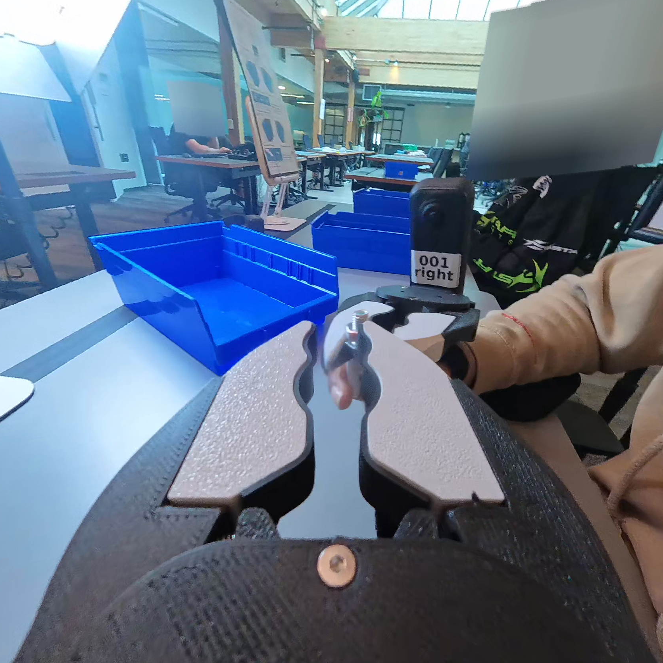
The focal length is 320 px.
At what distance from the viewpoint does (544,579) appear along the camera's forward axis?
4.9cm

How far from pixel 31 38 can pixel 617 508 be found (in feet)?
2.96

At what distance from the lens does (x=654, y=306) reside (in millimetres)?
306

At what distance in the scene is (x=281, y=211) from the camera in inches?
54.34

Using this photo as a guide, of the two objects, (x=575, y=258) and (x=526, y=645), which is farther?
(x=575, y=258)

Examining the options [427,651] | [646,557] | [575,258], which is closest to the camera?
[427,651]

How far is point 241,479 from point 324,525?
0.20m

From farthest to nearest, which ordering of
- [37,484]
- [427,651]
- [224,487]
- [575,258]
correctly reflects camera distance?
[575,258], [37,484], [224,487], [427,651]

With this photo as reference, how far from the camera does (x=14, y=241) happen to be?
1714 millimetres

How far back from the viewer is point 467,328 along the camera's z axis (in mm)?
192

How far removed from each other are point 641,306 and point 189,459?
42.2 centimetres

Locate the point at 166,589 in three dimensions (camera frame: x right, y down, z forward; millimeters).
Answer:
(-24, 38, 46)

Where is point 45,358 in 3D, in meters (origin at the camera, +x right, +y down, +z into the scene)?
(-0.339, 0.034, 0.386)

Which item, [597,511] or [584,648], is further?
[597,511]

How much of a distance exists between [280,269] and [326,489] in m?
0.37

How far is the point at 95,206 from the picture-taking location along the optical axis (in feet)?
14.67

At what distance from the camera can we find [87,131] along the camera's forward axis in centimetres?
428.9

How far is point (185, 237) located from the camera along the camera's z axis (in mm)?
566

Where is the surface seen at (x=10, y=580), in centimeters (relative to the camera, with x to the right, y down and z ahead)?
(-19.6, 15.3, 19.2)

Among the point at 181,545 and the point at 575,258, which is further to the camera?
the point at 575,258

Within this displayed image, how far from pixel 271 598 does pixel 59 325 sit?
54.8cm

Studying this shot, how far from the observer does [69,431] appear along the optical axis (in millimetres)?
293

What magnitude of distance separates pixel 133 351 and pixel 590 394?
72.91 inches
